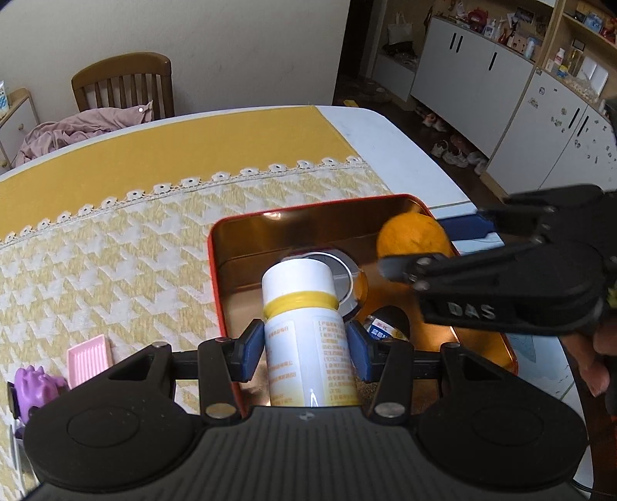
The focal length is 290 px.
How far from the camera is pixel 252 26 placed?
0.80 metres

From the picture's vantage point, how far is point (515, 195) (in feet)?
0.53

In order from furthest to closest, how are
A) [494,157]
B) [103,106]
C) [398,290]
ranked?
[494,157] → [103,106] → [398,290]

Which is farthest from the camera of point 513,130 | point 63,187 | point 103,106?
point 513,130

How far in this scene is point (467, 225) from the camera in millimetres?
182

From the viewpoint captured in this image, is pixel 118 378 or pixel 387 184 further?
pixel 387 184

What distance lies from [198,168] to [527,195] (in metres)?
0.34

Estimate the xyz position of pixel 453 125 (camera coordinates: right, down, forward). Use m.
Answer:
(1.140, -1.015, 1.852)

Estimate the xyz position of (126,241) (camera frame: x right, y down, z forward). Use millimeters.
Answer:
(-183, -15, 254)

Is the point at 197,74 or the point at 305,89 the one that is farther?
the point at 305,89

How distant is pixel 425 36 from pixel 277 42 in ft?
5.50

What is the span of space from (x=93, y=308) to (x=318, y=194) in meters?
0.26

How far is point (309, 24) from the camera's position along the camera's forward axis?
2.802 ft

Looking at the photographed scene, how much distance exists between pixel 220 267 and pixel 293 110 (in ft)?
1.09

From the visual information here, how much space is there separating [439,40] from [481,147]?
3.083 feet

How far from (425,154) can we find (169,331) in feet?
1.42

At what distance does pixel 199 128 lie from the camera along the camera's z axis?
0.38 m

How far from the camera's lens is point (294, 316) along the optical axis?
5.19 inches

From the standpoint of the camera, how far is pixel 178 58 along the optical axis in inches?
31.08

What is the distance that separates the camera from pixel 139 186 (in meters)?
0.30

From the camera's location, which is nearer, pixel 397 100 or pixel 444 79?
pixel 444 79

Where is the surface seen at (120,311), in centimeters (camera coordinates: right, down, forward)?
(-16.1, 4.8, 21.1)

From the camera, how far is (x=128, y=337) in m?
0.20
